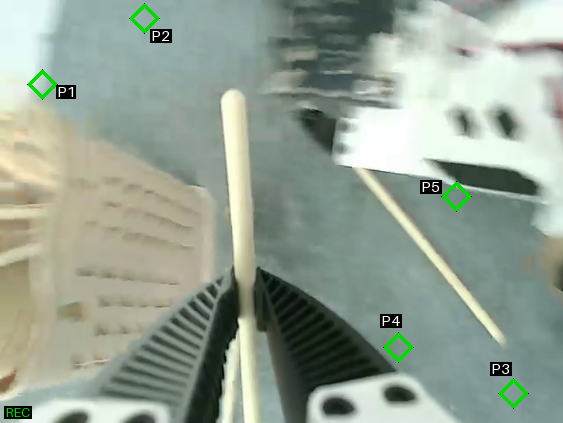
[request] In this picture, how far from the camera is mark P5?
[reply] 25.8 cm or so.
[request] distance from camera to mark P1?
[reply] It's roughly 33.9 cm from the lens.
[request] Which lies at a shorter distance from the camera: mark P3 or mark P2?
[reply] That's mark P3.
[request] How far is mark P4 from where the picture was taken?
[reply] I'd say 25.2 cm.
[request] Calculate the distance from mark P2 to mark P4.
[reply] ~30.8 cm
